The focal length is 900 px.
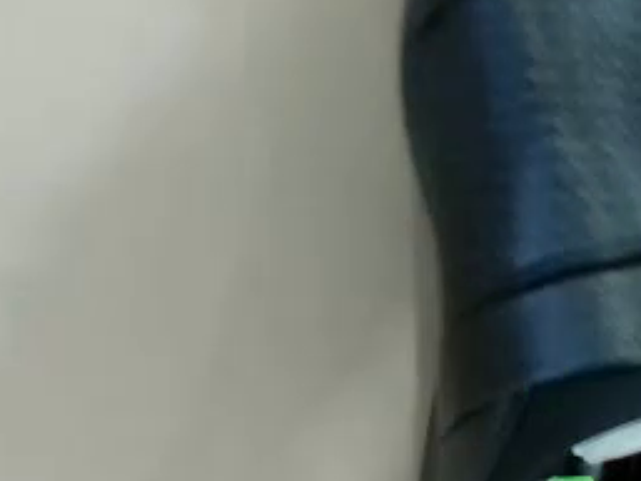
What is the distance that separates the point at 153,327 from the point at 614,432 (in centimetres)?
13.8

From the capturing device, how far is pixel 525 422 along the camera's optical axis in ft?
0.671

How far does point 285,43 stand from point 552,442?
5.07 inches

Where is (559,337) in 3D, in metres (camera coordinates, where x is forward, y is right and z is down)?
(0.203, 0.055, 0.022)

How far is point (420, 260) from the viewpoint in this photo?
0.903ft

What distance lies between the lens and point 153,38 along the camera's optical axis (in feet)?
0.798

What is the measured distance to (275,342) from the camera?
276mm

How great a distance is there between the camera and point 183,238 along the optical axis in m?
0.262

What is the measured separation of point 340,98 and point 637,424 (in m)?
0.122

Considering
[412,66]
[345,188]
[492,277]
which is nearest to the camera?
[492,277]

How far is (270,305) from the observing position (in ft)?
0.892

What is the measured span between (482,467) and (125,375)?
116 millimetres

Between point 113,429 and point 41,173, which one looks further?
point 113,429

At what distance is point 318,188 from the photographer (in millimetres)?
263

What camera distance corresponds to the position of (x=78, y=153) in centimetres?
25.0

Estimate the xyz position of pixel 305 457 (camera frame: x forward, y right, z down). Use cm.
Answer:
(29.0, -0.5, 7.1)
